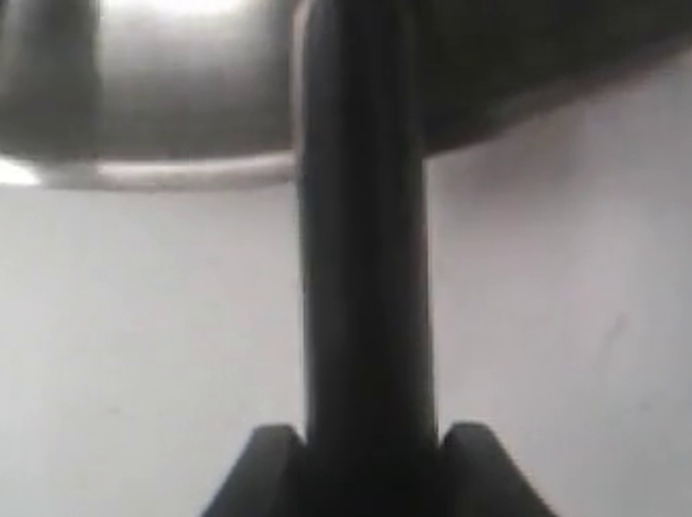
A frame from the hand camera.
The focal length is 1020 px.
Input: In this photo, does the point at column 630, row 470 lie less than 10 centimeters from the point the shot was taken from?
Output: no
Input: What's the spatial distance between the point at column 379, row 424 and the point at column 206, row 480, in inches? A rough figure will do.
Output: Estimated: 2 inches.
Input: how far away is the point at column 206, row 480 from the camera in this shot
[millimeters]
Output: Maybe 156 millimeters.
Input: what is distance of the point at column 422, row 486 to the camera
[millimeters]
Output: Roughly 101 millimeters from the viewpoint.
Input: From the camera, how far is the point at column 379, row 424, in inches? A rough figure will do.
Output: Looks like 4 inches.
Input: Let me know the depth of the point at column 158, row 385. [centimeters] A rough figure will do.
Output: The depth is 15 centimeters.
